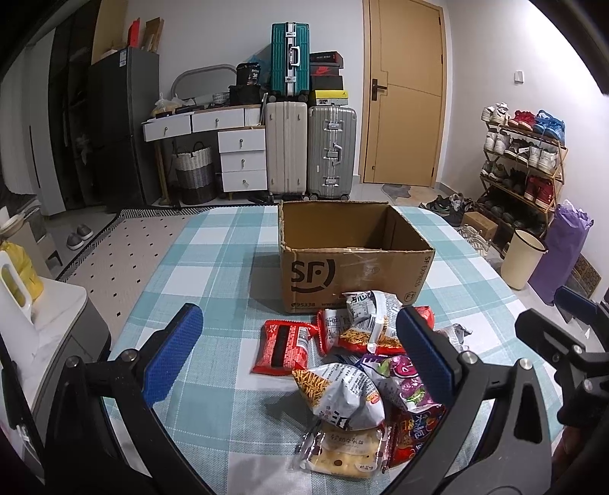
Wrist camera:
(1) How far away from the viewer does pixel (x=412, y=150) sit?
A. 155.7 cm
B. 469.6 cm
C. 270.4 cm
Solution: C
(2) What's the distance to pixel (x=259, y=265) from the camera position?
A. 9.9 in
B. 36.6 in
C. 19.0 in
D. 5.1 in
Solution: C
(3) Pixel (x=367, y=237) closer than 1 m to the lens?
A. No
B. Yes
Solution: B
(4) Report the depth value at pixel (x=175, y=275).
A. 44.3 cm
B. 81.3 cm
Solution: A
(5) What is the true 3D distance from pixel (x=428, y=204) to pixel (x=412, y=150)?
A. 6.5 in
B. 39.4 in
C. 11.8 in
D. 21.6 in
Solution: B
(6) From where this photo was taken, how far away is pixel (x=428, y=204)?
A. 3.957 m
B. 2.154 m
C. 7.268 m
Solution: B
